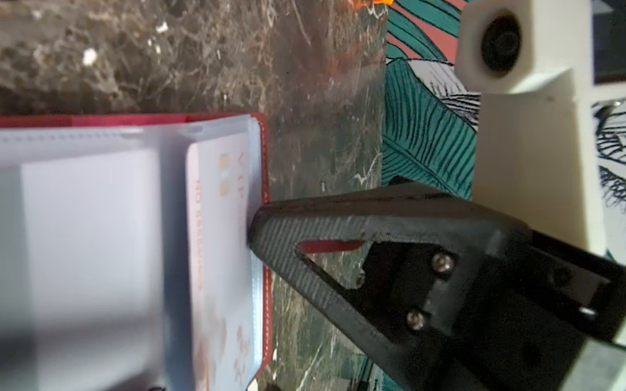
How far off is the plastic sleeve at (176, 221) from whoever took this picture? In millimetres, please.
Depth: 93 mm.

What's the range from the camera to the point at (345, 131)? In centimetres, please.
Somewhere near 34.4 cm.

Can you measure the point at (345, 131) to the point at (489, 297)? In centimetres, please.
21.1 cm or so.

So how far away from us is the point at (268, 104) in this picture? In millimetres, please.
It's about 177 mm away.

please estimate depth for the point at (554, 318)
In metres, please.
Looks like 0.139 m.

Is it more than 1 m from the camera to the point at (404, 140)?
No

